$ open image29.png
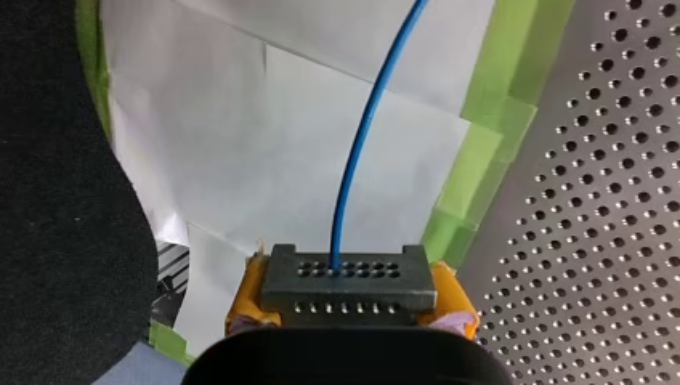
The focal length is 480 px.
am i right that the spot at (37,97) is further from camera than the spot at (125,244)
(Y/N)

N

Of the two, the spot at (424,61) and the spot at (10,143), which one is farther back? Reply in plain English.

I think the spot at (10,143).

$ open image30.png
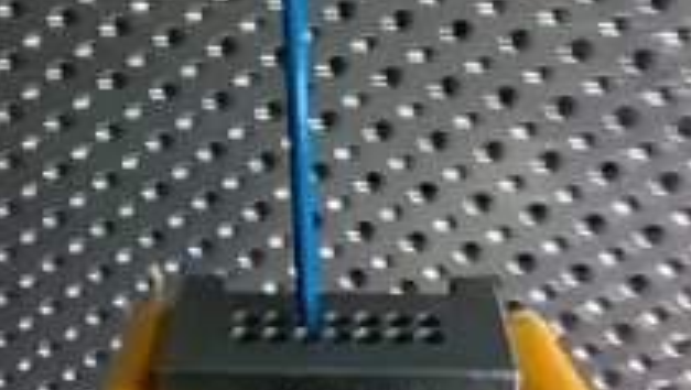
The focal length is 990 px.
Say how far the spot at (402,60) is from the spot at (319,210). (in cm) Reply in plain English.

About 6.5 cm apart.

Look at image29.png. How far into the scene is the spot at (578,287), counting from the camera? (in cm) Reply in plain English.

Its depth is about 40.0 cm.

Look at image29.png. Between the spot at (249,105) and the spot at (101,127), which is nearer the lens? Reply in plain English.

Looks like the spot at (249,105).

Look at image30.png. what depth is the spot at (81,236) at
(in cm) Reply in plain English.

It's about 38.9 cm away.

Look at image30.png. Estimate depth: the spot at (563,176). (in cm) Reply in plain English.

Estimated at 34.8 cm.

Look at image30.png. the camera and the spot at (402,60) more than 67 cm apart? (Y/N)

N

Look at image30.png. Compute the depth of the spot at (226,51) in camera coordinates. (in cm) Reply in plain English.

35.5 cm or so.

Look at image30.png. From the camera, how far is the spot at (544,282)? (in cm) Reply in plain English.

36.4 cm or so.

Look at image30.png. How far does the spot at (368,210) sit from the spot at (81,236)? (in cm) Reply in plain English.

11.6 cm

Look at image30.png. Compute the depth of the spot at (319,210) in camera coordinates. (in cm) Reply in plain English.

Depth: 36.9 cm.

